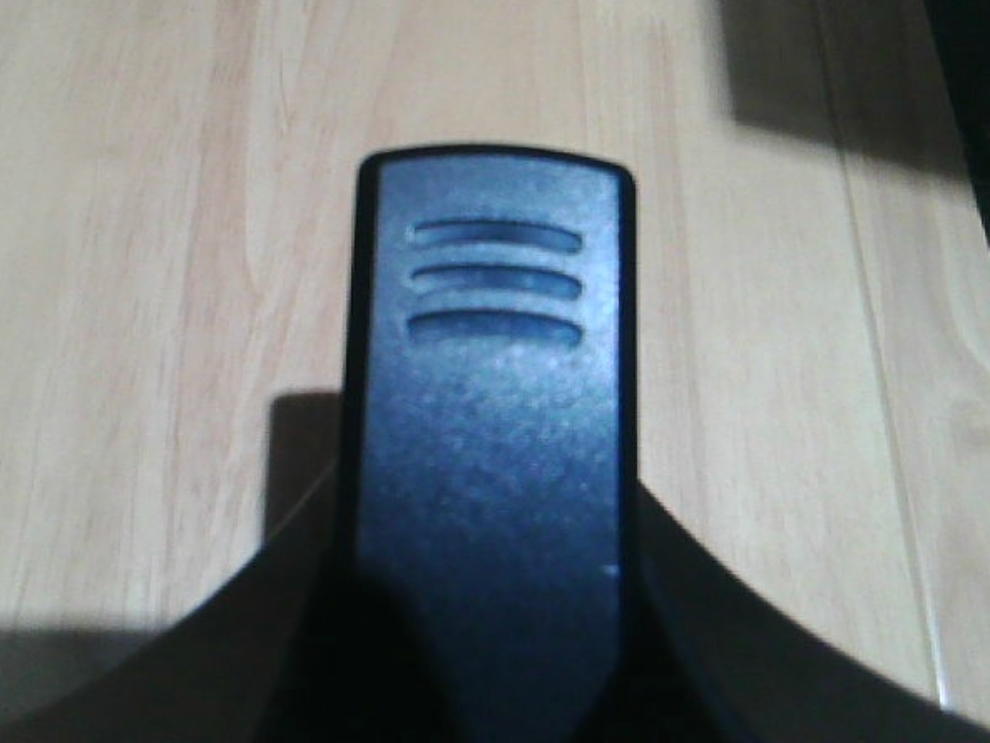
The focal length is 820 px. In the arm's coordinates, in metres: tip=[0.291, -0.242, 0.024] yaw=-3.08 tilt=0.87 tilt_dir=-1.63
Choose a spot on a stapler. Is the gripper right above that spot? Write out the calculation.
Stapler: at (489, 440)
Spot straight below the gripper: (476, 510)
Error right in the picture ~ -0.007 m
Error up in the picture ~ -0.006 m, ignoring height (the point only appears above the landing spot because of the viewpoint)
Picture right, in the arm's axes = (cos(yaw), sin(yaw)) = (cos(-3.08), sin(-3.08)) = (-0.998, -0.062)
Picture up, in the arm's axes = (-sin(yaw), cos(yaw)) = (0.062, -0.998)
Move = error right * picture right + error up * picture up = -0.007 * (-0.998, -0.062) + (-0.006) * (0.062, -0.998) = (0.007, 0.006) m
New position = tip + move = (0.291, -0.242) + (0.007, 0.006) = (0.298, -0.236) m
Length of the move = sqrt(0.007**2 + 0.006**2) = 0.009 m
Lined up (within 0.02 m)? 0.009 < 0.02, so yes
